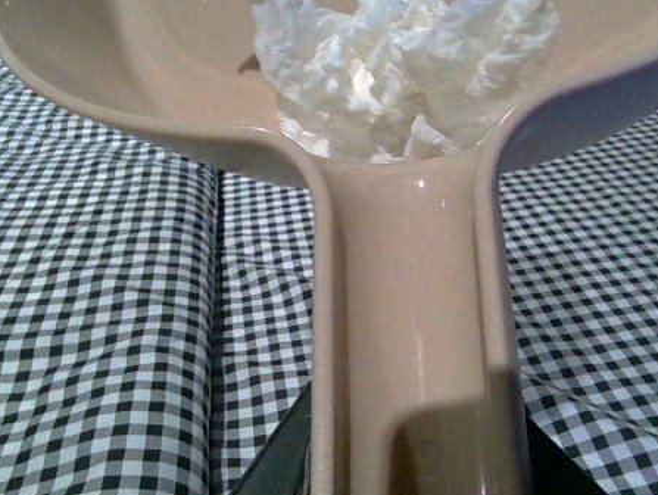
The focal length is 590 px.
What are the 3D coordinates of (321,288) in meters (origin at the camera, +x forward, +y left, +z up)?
(0.086, 0.001, -0.006)

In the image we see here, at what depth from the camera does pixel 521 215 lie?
0.706m

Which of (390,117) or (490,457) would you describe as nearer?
(490,457)

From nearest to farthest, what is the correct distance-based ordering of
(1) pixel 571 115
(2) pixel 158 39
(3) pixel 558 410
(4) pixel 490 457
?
(4) pixel 490 457, (1) pixel 571 115, (2) pixel 158 39, (3) pixel 558 410

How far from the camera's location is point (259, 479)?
0.072 m

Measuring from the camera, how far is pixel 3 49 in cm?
14.4

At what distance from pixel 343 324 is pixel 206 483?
34.1 cm

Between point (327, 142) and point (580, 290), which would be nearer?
point (327, 142)

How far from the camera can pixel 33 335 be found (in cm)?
46.2

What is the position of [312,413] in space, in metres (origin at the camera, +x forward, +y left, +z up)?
(0.078, 0.002, -0.022)

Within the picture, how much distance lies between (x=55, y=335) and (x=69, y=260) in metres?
0.103

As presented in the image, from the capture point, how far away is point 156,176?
2.235ft

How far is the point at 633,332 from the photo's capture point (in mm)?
518

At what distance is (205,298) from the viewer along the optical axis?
536 millimetres

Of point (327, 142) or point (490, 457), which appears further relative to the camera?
point (327, 142)

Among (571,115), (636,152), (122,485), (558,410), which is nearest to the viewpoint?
(571,115)

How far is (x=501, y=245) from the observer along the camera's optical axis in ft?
0.272

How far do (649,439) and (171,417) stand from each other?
0.347 metres

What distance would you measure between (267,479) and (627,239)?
66.7 cm

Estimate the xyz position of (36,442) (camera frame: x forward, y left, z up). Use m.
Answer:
(0.376, 0.189, -0.126)

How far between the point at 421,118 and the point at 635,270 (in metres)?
0.545

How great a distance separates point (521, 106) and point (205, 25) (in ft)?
0.453

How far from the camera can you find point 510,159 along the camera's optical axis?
0.323 ft
